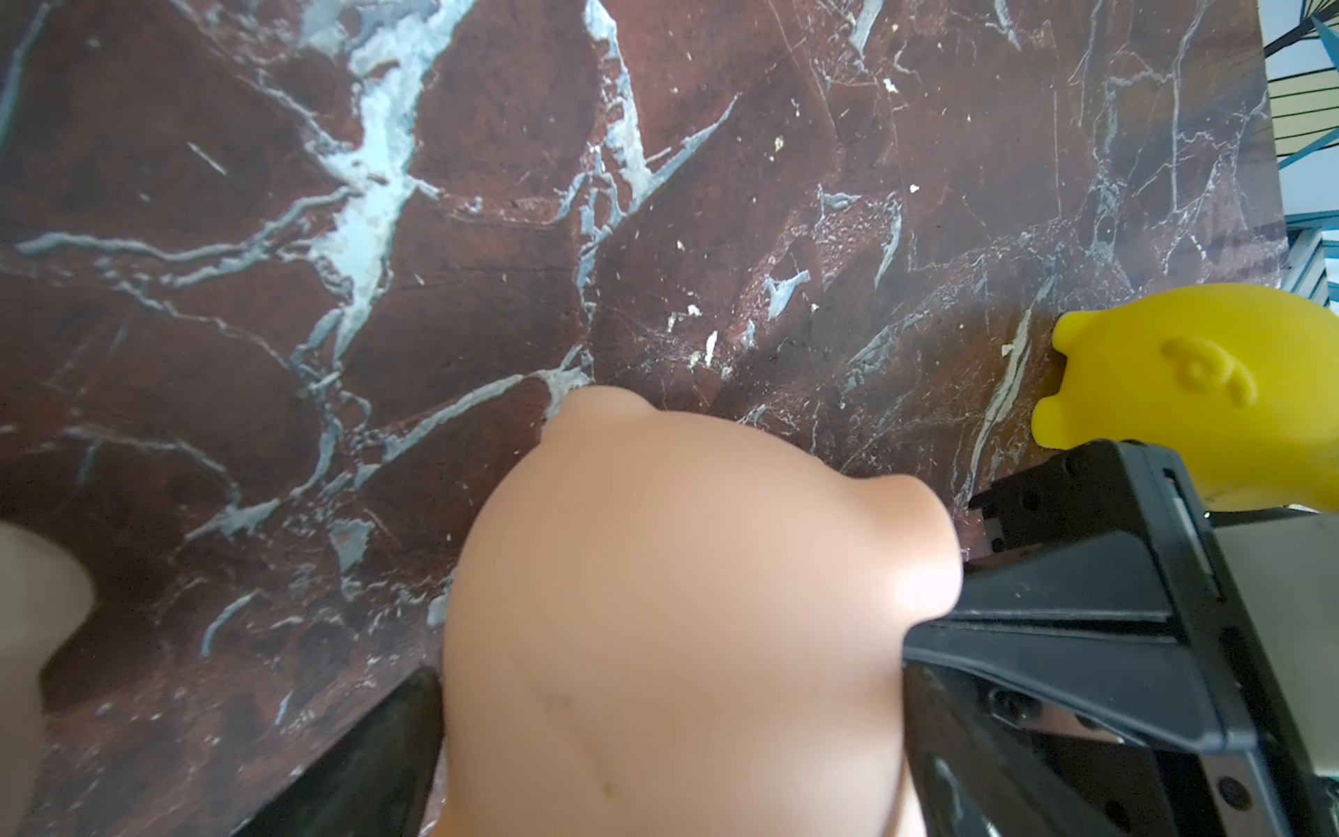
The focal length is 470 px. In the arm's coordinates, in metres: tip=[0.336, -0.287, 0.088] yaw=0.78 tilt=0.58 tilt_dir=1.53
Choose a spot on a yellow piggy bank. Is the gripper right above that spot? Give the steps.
Yellow piggy bank: pixel (1201, 370)
Going straight down, the gripper lands at: (668, 682)
Gap right in the image ≈ 0.242 m
Gap up in the image ≈ 0.058 m
Image right, in the arm's axes = (cos(yaw), sin(yaw)) = (cos(0.78), sin(0.78)) = (0.711, 0.703)
Image up, in the arm's axes = (-sin(yaw), cos(yaw)) = (-0.703, 0.711)
Move = gap right · image right + gap up · image up = 0.242 · (0.711, 0.703) + 0.058 · (-0.703, 0.711) = (0.131, 0.211) m
Goal = tip + move = (0.336, -0.287) + (0.131, 0.211) = (0.467, -0.076) m
Distance to move = √(0.131² + 0.211²) = 0.248 m
Lined up (within 0.02 m)? 0.248 ≥ 0.02, so no
